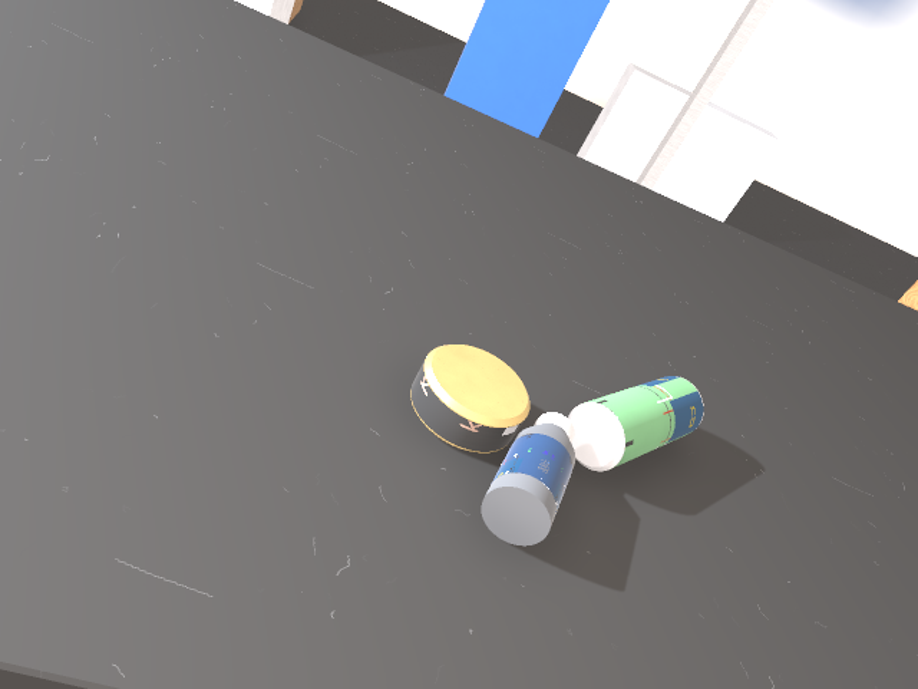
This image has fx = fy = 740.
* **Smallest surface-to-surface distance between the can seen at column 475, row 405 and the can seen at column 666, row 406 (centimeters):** 3.9 centimeters
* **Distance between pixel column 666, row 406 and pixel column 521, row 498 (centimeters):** 19.0 centimeters
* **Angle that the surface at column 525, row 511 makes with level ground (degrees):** 90 degrees
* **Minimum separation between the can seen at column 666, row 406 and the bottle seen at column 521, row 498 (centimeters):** 1.5 centimeters
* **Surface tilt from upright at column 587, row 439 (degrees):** 0 degrees
